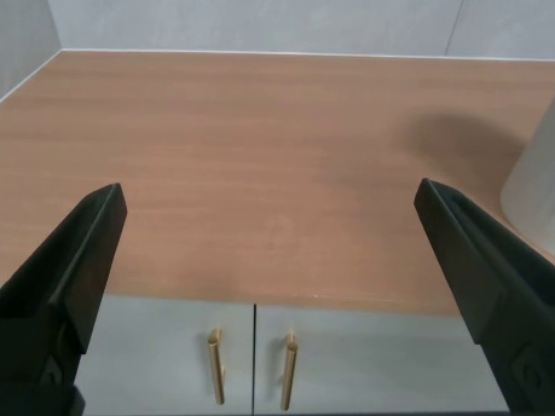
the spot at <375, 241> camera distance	16.9 inches
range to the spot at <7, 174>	18.4 inches
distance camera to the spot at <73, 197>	17.3 inches
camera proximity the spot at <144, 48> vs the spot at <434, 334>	the spot at <434, 334>
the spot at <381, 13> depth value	30.5 inches
